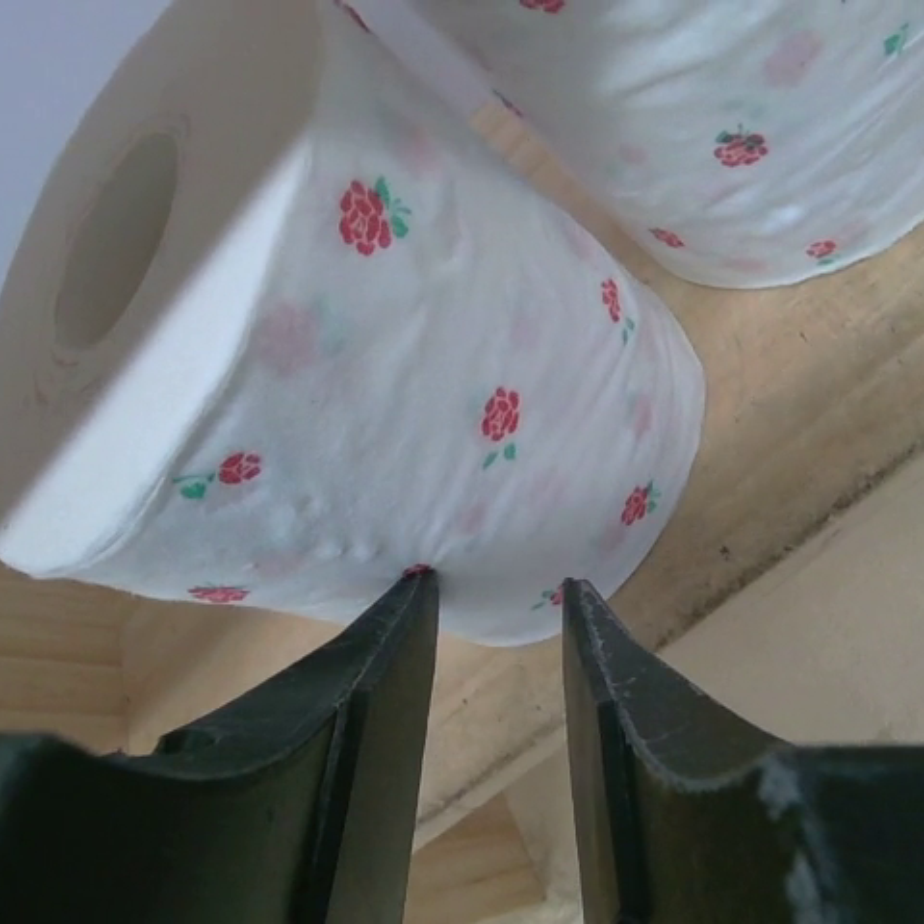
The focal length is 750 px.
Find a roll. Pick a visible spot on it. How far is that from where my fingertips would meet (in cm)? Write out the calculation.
Where the fingertips would meet: at (498, 592), depth ≈ 14.8 cm
Roll: at (307, 360), depth ≈ 10.6 cm
Forward = object depth − fingertip depth = 10.6 − 14.8 = -4.2 cm
Right of the fingertips ≈ -2.5 cm
Down from the fingertips ≈ -4.0 cm
Straight-line distance = √(forward² + right² + down²) = √((-4.2)² + (-2.5)² + (-4.0)²) = 6.3 cm
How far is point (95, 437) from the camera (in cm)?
11.1
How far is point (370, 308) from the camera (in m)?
0.109
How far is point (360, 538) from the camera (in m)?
0.131
